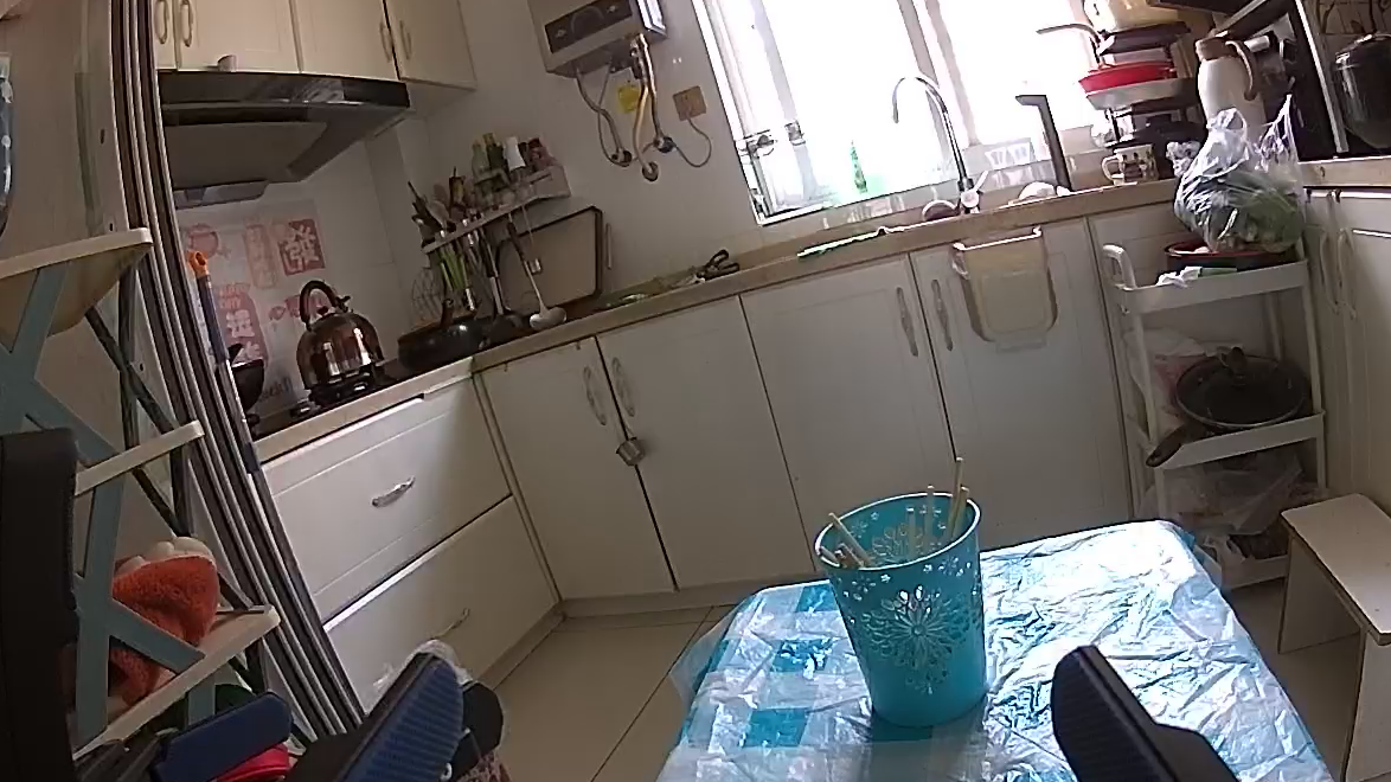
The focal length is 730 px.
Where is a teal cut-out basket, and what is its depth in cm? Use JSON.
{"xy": [911, 613], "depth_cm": 51.2}
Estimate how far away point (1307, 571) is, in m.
0.891
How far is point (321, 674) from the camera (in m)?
0.707
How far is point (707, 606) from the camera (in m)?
1.824
